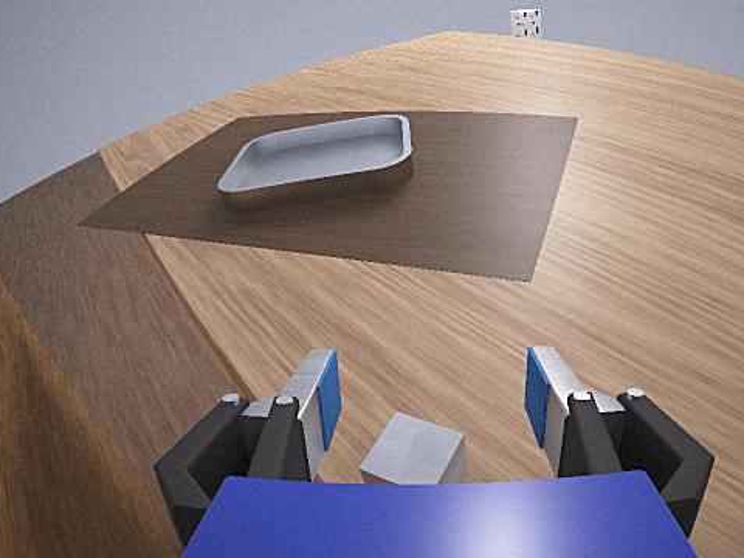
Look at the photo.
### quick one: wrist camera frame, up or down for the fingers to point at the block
down

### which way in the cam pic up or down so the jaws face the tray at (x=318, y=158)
up

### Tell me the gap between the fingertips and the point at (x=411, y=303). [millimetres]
roughly 163 millimeters

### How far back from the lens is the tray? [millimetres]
roughly 547 millimeters

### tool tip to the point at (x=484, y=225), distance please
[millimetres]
roughly 247 millimeters

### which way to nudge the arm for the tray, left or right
left

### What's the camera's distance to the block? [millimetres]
roughly 194 millimeters

